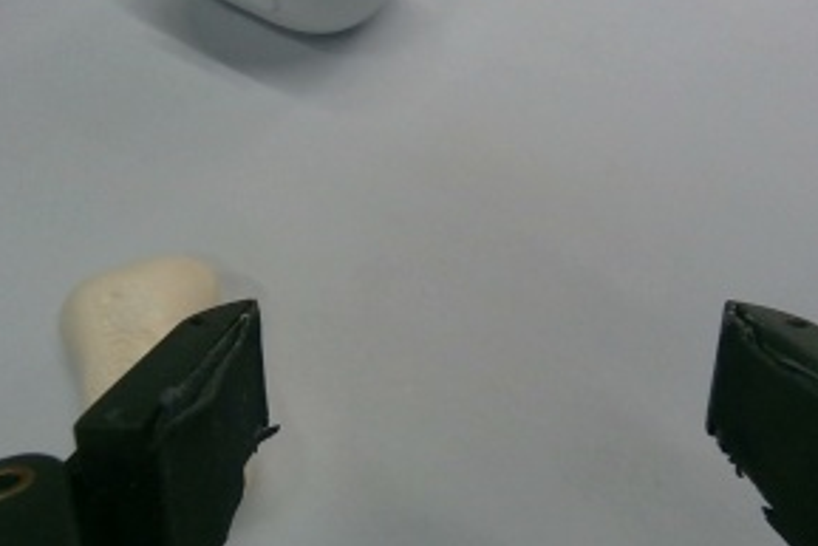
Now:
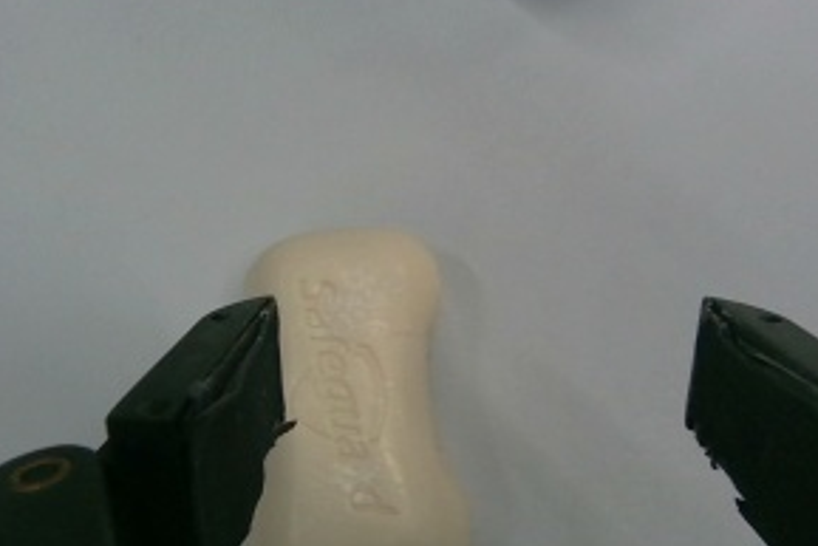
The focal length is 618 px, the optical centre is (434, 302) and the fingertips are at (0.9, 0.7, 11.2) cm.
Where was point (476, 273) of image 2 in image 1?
[260, 282]
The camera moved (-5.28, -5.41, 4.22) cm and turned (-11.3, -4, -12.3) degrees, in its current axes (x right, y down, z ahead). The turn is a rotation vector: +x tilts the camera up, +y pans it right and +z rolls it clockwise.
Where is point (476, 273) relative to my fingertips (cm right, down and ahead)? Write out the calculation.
In image 1: (260, 282)
Lens distortion: small
Corrected for the turn = (260, 282) rotated by (11.3, 4, 12.3) degrees = (322, 127)
Shift in x = 322 - 476 = -154 px
Pixels from centre = 322 - 434 = -112 px
Depth = (focal length · move right - pixels from centre · move ahead) / shift = (618 · (-5.28) - (-112) · 4.22) / (-154) = (-3263.04 - (-472.64)) / (-154) = -2790.4 / (-154) = 18.1 cm
Right of the camera = (x - centre x) · depth / focal length = (476 - 434) · 18.1 / 618 = 1.2 cm
Down from the camera = (y - centre y) · depth / focal length = (273 - 302) · 18.1 / 618 = -0.8 cm
Offset = (right, down, depth) - fingertips = (1.2, -0.8, 18.1) - (0.9, 0.7, 11.2) = (0.3, -1.5, 6.9) cm
Would the fingertips close on that exact spot? no
